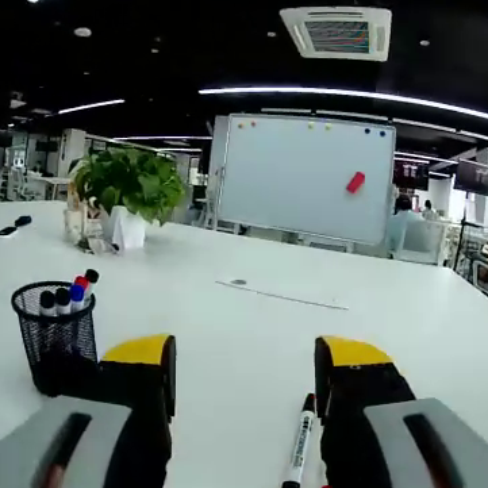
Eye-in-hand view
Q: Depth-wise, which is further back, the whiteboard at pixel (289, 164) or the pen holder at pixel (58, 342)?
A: the whiteboard
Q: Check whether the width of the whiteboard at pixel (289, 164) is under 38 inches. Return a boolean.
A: true
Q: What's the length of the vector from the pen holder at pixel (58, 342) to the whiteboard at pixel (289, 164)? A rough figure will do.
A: 53 inches
